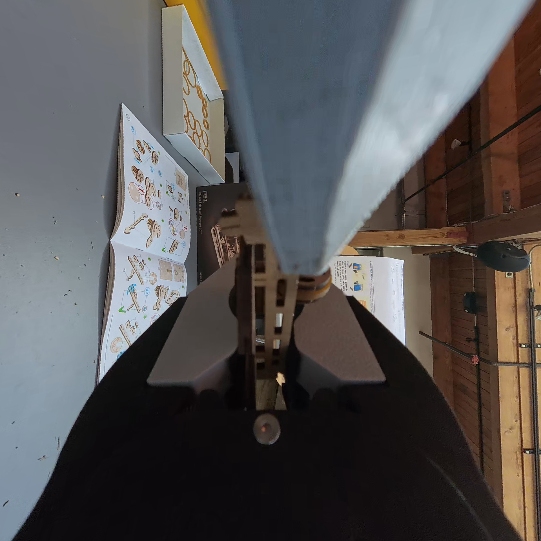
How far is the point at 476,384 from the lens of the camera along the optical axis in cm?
319.8

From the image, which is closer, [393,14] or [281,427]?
[393,14]

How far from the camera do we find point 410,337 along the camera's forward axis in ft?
12.808

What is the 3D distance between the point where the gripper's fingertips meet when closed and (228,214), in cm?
10.2

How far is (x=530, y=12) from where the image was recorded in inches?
96.78

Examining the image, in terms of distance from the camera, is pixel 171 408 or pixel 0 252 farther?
pixel 0 252

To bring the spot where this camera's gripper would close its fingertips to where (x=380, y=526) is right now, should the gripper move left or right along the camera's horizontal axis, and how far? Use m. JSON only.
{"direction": "right", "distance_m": 0.020}

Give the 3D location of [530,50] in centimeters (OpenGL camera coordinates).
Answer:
(281.6, 238.6, -245.9)

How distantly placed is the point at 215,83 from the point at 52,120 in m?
0.371

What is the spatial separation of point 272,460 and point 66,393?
216 millimetres

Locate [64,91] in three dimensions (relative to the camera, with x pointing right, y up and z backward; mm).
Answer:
(-166, 145, -183)

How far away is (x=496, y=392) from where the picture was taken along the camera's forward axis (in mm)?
2627

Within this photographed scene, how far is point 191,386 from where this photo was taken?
63 millimetres

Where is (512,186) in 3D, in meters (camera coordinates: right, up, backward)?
(2.783, 0.971, -2.612)

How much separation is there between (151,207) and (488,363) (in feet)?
12.722

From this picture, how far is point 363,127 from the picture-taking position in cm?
2.7

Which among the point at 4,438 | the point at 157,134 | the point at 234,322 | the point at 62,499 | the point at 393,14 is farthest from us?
the point at 157,134

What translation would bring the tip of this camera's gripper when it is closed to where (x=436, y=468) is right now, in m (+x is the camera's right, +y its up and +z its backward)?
(0.035, -0.053, 0.108)

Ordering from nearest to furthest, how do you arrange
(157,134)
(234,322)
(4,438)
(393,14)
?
1. (393,14)
2. (234,322)
3. (4,438)
4. (157,134)

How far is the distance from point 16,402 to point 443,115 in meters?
0.245

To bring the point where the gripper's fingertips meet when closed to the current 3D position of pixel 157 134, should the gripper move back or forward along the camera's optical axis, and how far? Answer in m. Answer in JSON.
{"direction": "forward", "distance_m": 0.152}

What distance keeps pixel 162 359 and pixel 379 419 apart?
0.062 m

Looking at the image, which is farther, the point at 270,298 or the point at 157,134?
the point at 157,134

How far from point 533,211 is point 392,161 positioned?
2.972m

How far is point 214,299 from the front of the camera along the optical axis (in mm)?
93

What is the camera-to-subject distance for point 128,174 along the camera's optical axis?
0.237 meters

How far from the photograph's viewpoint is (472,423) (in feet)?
10.783
